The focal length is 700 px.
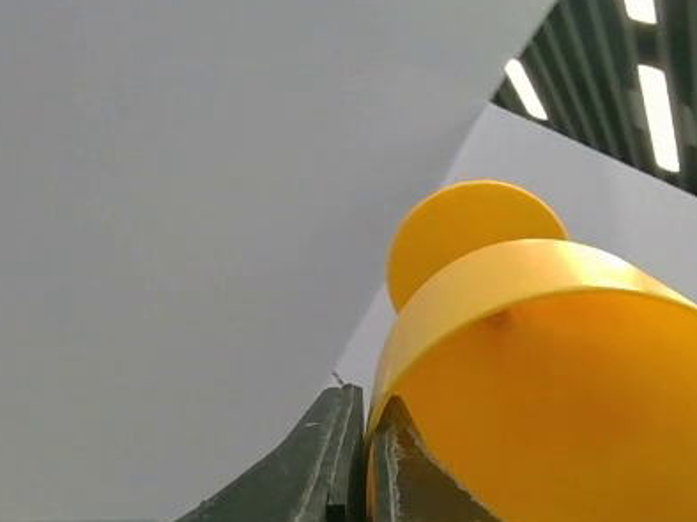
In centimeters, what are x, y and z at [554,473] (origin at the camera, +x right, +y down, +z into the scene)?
(5.3, 5.5, 17.1)

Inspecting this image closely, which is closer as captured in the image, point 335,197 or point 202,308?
point 202,308

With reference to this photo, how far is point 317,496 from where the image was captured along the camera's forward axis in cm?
8.6

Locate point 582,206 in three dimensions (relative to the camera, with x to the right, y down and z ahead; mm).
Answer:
(338, -78, 989)

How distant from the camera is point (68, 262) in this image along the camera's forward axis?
643mm

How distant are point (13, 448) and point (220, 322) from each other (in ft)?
0.84

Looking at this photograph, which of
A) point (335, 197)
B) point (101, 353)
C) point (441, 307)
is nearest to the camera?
point (441, 307)

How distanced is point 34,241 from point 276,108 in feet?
0.91

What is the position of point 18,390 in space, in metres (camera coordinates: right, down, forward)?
(-0.311, 0.123, 0.661)

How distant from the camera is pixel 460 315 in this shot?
4.79 inches

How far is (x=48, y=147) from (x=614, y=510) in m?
0.54

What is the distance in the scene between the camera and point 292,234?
2.823ft

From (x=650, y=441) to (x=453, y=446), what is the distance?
0.05 m

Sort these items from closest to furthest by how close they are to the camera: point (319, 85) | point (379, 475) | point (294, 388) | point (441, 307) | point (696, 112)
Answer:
point (379, 475)
point (441, 307)
point (319, 85)
point (294, 388)
point (696, 112)

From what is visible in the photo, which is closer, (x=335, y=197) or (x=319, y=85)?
(x=319, y=85)

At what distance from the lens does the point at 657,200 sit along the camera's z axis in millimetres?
956

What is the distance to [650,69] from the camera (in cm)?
320.7

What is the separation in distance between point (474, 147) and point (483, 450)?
0.93 m

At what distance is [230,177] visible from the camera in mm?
744

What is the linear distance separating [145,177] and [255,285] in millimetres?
226

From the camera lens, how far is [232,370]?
88.8cm

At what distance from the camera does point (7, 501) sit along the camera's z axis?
27.86 inches

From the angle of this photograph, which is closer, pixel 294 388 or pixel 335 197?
pixel 335 197
